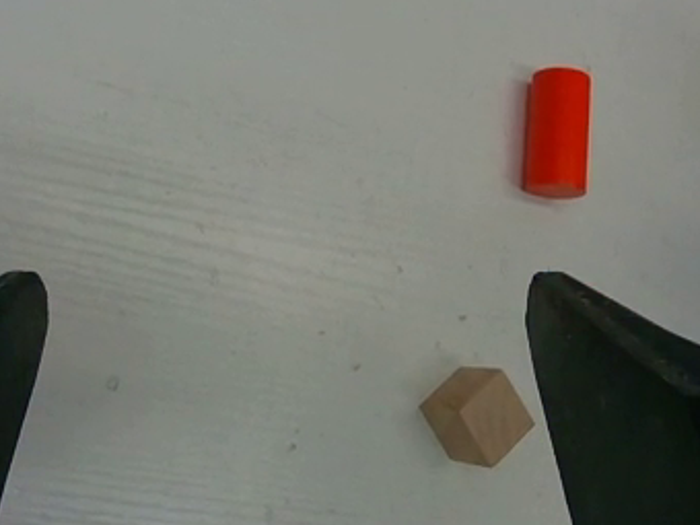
> If you pull the plain brown block at (476, 412) toward the centre of the photo, on which side of it are you, right or left?
Left.
> Which way should the red cylinder at (563, 89) slide to get farther from the centre of the photo, right or left?
Right.
> Taking the gripper as zero, is the red cylinder at (563, 89)'s sideways error toward the camera's right or left?
Right.
